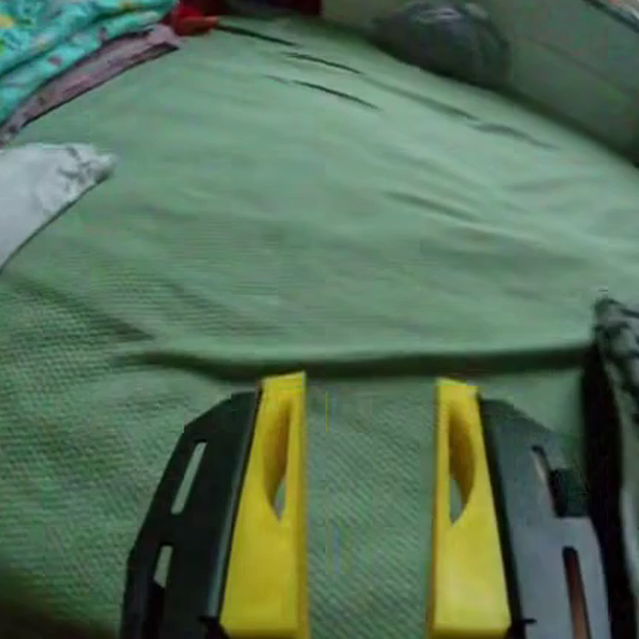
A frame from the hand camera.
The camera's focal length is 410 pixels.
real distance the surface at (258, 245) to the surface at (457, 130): 0.59 m
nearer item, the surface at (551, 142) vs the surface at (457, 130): The surface at (457, 130)
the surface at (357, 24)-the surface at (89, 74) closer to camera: The surface at (89, 74)
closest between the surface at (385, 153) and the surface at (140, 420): The surface at (140, 420)
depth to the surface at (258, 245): 0.42 m
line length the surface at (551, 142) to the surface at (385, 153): 0.61 m
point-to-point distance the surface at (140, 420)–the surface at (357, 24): 1.46 m
